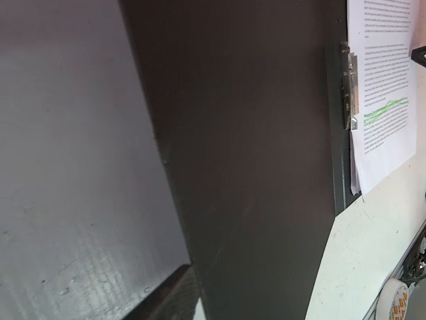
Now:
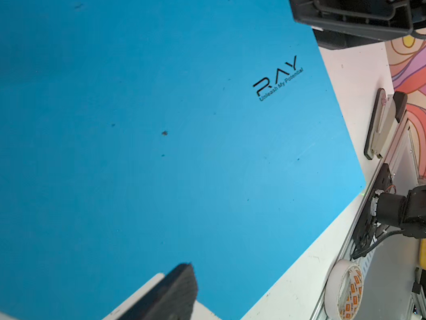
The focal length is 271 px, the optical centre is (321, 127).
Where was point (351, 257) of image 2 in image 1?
[400, 280]
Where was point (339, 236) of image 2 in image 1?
[396, 256]
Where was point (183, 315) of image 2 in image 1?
on the gripper
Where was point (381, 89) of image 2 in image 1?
out of view
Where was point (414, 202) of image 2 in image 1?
out of view
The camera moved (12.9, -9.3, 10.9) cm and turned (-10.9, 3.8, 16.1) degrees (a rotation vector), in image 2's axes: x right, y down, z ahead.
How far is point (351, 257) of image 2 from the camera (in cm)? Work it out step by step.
Same point in image 1: (400, 280)
Lens distortion: small, but non-square pixels can throw off triangulation
Depth by eye ≈ 52.0 cm
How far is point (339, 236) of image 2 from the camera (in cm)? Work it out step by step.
Same point in image 1: (396, 256)
Lens distortion: small, but non-square pixels can throw off triangulation
Depth by eye ≈ 48.4 cm
